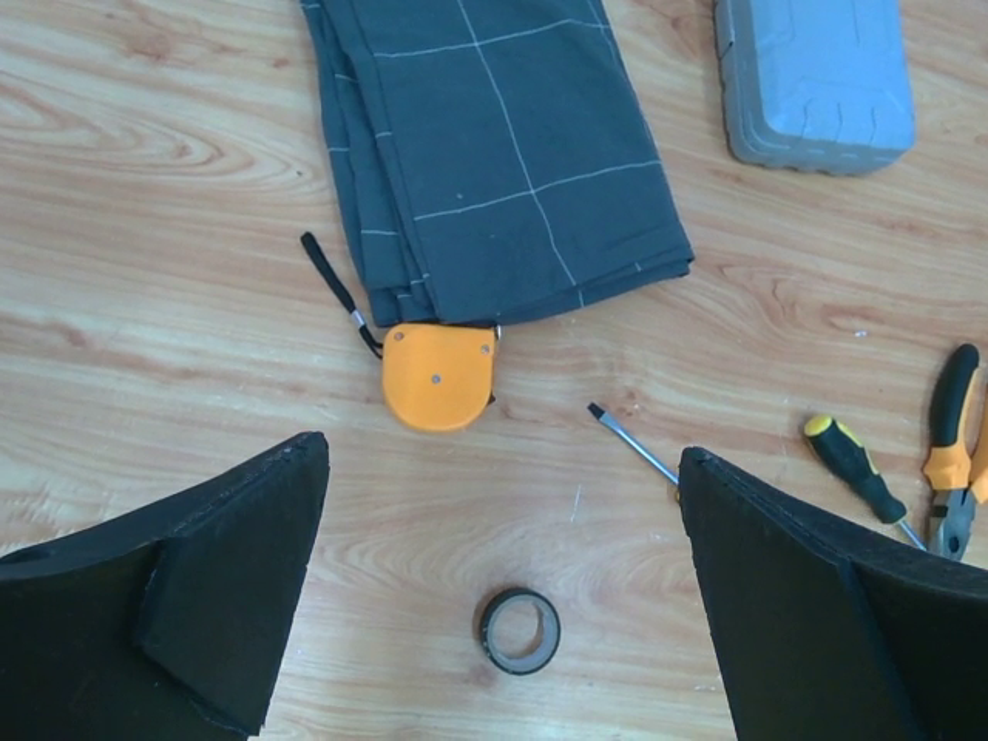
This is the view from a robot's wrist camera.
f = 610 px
Q1. If a printed copy of the photo were rotated by 180 degrees twice, where would the screwdriver @ (x=831, y=440) be, right or left?
[a] right
[b] left
A1. [a]

Q2. If the camera image were accidentally flipped horizontally once, which side of the gripper would the screwdriver @ (x=831, y=440) be on, left or right?
[a] left
[b] right
A2. [a]

Q3. If the gripper closed right now aiming at the pliers @ (x=959, y=474), on which side of the gripper, from the camera's view, would the pliers @ (x=959, y=474) be left behind, right or left?
[a] left
[b] right
A3. [b]

